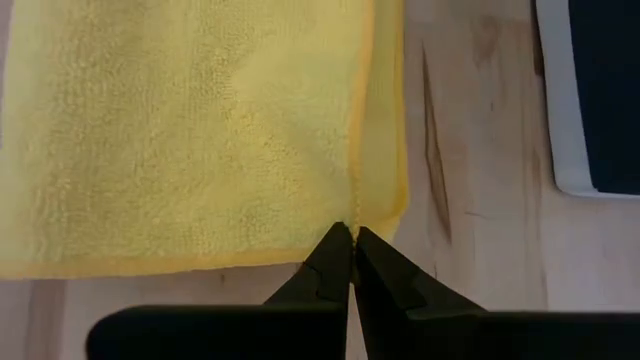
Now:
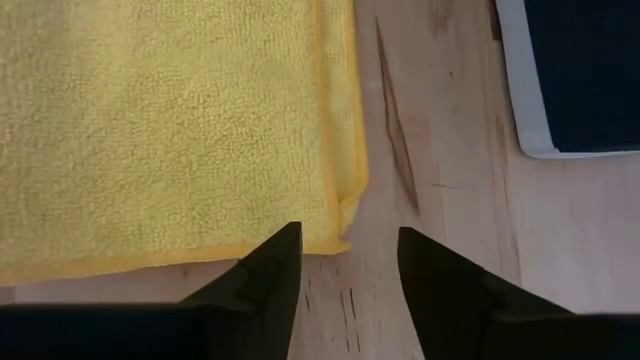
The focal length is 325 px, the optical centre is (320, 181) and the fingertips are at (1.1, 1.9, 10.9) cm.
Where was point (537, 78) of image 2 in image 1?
[579, 117]
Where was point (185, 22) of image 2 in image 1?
[244, 39]
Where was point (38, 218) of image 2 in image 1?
[101, 215]
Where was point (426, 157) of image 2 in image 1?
[461, 185]
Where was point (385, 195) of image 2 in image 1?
[420, 221]
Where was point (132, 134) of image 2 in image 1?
[189, 139]
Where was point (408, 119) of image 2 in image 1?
[446, 146]
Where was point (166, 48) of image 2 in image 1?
[226, 65]
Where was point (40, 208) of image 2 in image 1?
[103, 206]
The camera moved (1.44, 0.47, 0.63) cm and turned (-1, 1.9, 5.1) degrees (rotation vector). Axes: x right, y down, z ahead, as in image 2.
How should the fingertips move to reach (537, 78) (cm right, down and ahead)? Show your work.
Same point in image 1: (579, 117)
Lens distortion: small
Without the rotation = (579, 117) rotated by (1, -1.9, -5.1) degrees = (556, 91)
Parallax in x = 556 - 537 = 19 px
Pixels from centre = 556 - 320 = 236 px
Depth = (focal length · move right - pixels from centre · move ahead) / parallax = (325 · 1.44 - 236 · 0.63) / 19 = (468 - 148.68) / 19 = 319.32 / 19 = 16.8 cm
Right of the camera ≈ 11.4 cm
Down from the camera ≈ -5.4 cm
Offset = (right, down, depth) - fingertips = (11.4, -5.4, 16.8) - (1.1, 1.9, 10.9) = (10.3, -7.3, 5.9) cm
Between the fingers? no
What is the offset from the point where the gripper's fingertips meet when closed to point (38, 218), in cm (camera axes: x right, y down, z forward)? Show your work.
Same point in image 1: (101, 215)
Lens distortion: small
Without the rotation = (101, 215) rotated by (1, -1.9, -5.1) degrees = (89, 230)
Parallax in x = 89 - 38 = 51 px
Pixels from centre = 89 - 320 = -231 px
Depth = (focal length · move right - pixels from centre · move ahead) / parallax = (325 · 1.44 - (-231) · 0.63) / 51 = (468 - (-145.53)) / 51 = 613.53 / 51 = 12.0 cm
Right of the camera = (x - centre x) · depth / focal length = (38 - 320) · 12.0 / 325 = -10.4 cm
Down from the camera = (y - centre y) · depth / focal length = (218 - 181) · 12.0 / 325 = 1.4 cm
Offset = (right, down, depth) - fingertips = (-10.4, 1.4, 12.0) - (1.1, 1.9, 10.9) = (-11.5, -0.5, 1.1) cm
Between the fingers? no
